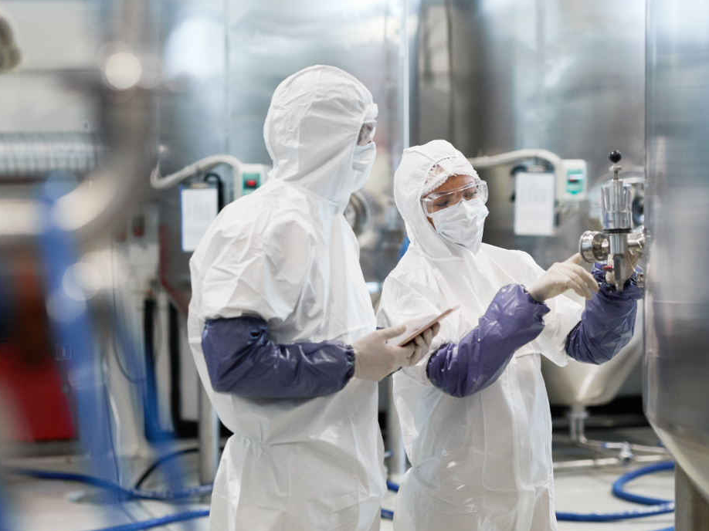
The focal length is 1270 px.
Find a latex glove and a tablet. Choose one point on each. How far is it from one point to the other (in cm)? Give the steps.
Latex glove: pixel (385, 353), depth ≈ 283.9 cm
Tablet: pixel (419, 326), depth ≈ 285.8 cm
Difference in the image plane ≈ 9.9 cm
Depth difference = 285.8 - 283.9 = 1.9 cm
Straight-line distance = sqrt(difference in the image plane^2 + depth difference^2) = sqrt(9.9^2 + 1.9^2) = 10.1 cm
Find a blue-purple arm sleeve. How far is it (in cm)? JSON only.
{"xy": [271, 361], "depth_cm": 276.9}
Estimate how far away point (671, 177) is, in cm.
252.0
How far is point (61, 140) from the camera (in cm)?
197.6
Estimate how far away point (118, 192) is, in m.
2.033
